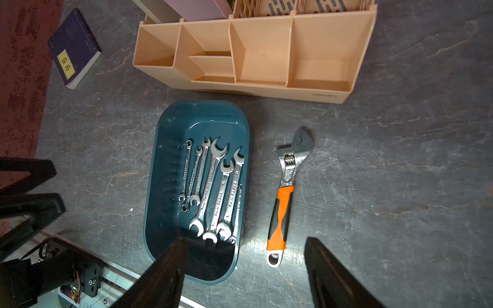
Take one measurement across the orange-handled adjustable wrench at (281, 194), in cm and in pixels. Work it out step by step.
True size ≈ 18.6 cm
Edges: (266, 250), (300, 129)
Size in pixels = √((300 - 266)² + (250 - 129)²) = 126 px
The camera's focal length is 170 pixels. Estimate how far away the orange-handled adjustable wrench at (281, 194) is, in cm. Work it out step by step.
Depth = focal length · true size / size in pixels = 170 · 18.6 / 126 = 25.1 cm
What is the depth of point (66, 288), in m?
0.404
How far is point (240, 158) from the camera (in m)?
0.304
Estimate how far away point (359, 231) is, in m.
0.247
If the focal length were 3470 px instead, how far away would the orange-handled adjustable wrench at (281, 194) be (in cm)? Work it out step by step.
Depth = focal length · true size / size in pixels = 3470 · 18.6 / 126 = 512.2 cm
